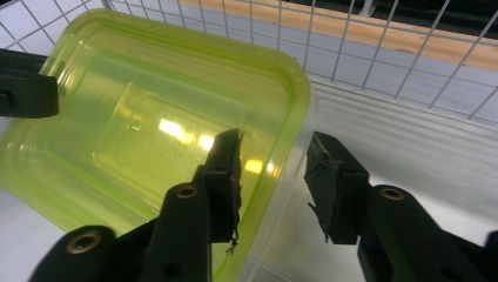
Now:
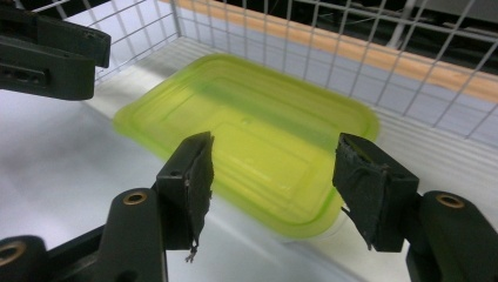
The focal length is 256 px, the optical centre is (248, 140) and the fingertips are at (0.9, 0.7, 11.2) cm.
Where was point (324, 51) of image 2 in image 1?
[266, 20]
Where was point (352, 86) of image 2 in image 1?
[304, 60]
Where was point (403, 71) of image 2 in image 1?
[355, 35]
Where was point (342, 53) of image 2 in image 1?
[286, 21]
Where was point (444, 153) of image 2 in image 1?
[406, 127]
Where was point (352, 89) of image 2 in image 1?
[305, 64]
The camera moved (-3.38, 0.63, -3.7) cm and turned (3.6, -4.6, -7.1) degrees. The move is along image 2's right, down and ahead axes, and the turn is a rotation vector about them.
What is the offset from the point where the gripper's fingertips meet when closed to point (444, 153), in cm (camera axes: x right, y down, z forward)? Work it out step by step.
Same point in image 1: (406, 127)
Lens distortion: small
With the camera's turn undone = (406, 127) rotated by (-3.6, 4.6, 7.1) degrees = (436, 165)
Disparity in y = 165 − 153 = 12 px
Pixels from centre = 165 − 140 = 25 px
Depth = (focal length × move down − pixels from centre × move ahead) ÷ disparity = (256 × 0.63 − 25 × (-3.7)) ÷ 12 = (161.28 − (-92.5)) ÷ 12 = 253.78 ÷ 12 = 21.1 cm
Right of the camera ≈ 16.3 cm
Down from the camera ≈ 1.1 cm
Offset = (right, down, depth) − fingertips = (16.3, 1.1, 21.1) − (0.9, 0.7, 11.2) = (15.4, 0.4, 9.9) cm
Between the fingers? no
